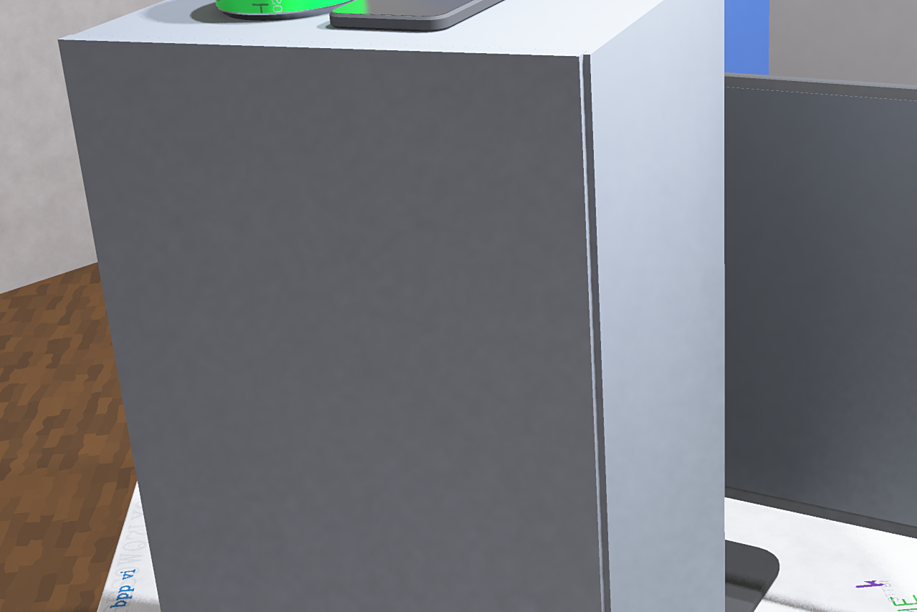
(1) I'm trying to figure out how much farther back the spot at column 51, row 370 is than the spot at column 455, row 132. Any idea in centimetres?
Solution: 264.1 centimetres
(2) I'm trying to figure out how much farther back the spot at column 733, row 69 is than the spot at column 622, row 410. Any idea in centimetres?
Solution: 130.8 centimetres
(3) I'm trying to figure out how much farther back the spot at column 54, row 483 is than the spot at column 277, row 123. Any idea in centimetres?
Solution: 210.9 centimetres
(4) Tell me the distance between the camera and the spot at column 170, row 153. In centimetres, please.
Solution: 81.0 centimetres
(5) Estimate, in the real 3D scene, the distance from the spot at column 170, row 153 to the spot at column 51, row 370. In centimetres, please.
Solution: 268.8 centimetres
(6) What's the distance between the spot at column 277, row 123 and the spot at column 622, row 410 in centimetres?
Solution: 24.1 centimetres
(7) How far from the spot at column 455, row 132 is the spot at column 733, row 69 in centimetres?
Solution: 145.3 centimetres
